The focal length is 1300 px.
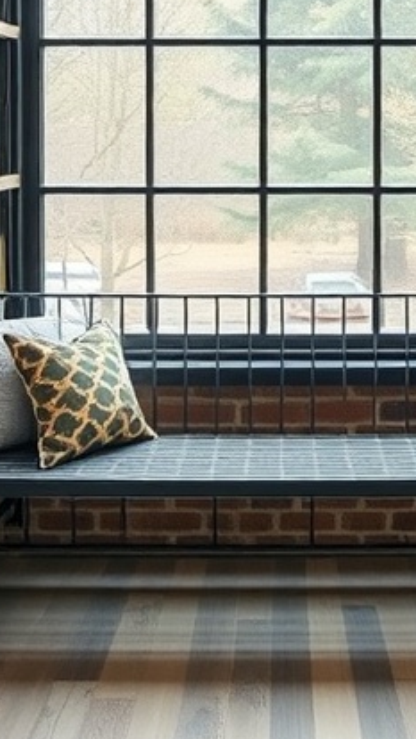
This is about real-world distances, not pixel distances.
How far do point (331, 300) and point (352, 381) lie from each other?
0.25m

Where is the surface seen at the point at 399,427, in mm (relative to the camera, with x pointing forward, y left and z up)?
(3842, -560, -165)

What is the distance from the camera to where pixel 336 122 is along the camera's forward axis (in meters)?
3.78

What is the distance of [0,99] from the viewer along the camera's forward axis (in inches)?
145

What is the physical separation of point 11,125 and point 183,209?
0.56 metres

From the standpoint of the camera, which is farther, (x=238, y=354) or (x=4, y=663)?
(x=238, y=354)

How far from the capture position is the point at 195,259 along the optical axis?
12.7ft

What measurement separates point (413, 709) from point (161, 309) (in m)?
1.48

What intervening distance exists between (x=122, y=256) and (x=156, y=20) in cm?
71

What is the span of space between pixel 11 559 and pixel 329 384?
1041 millimetres

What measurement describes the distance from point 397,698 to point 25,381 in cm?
117

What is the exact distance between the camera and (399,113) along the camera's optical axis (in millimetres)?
3769

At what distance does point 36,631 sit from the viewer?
336 centimetres

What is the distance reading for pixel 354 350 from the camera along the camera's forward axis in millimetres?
3846

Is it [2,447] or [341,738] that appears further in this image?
[2,447]

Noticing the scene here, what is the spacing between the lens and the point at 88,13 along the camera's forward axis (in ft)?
12.4

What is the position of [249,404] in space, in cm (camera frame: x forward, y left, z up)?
(384, -12, -10)

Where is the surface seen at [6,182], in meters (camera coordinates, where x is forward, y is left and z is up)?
(3.63, 0.57, 0.52)

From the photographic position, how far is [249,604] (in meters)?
3.50

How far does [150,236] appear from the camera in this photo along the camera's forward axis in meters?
3.87

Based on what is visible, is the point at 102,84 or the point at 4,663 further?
the point at 102,84
